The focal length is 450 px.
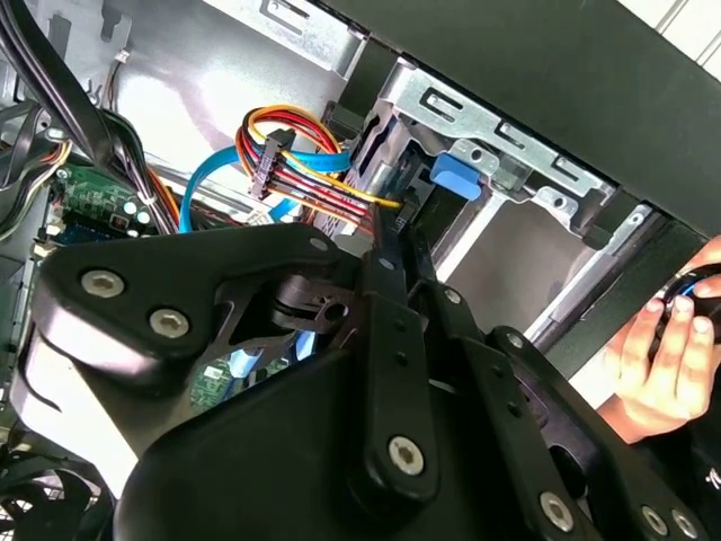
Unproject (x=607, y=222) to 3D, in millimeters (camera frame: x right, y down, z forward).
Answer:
(82, -15, 147)

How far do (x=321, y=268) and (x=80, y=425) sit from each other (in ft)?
0.19

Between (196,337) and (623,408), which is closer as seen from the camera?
(196,337)

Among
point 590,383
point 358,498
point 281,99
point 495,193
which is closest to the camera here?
point 358,498

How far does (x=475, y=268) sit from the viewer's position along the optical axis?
0.26 metres

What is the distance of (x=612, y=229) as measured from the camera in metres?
0.15

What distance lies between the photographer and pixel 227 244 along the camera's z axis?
0.308 ft

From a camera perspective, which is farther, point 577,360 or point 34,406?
point 577,360

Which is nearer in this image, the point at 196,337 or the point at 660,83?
the point at 196,337

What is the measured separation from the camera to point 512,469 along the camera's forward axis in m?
0.07

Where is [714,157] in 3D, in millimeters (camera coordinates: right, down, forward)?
(107, -33, 132)

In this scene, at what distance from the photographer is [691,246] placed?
147 mm

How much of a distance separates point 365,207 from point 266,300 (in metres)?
0.06

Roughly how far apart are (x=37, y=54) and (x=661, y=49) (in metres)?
0.19

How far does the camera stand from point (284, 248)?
0.337 feet

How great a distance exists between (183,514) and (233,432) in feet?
0.04

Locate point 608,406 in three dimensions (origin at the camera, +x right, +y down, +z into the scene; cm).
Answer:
(26.5, 14.7, 46.9)

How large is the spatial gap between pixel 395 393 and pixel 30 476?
0.38 m

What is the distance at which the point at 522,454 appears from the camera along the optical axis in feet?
0.24

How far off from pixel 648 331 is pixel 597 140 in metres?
0.31

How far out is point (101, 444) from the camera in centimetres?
6.6

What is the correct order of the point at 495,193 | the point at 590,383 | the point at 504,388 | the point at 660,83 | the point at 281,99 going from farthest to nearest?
the point at 590,383, the point at 281,99, the point at 495,193, the point at 660,83, the point at 504,388

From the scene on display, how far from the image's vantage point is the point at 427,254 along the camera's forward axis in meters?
0.15
